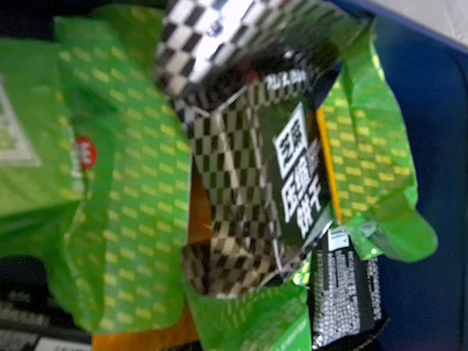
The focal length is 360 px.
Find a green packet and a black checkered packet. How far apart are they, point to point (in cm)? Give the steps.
Green packet: at (359, 113), depth ≈ 9.8 cm
Black checkered packet: at (254, 43), depth ≈ 7.8 cm
Gap across the image ≈ 3.0 cm
Depth gap = 9.8 - 7.8 = 2.0 cm
Straight-line distance = sqrt(gap across the image^2 + depth gap^2) = sqrt(3.0^2 + 2.0^2) = 3.6 cm
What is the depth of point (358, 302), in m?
0.148
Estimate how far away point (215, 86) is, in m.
0.082
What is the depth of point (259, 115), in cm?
8.3
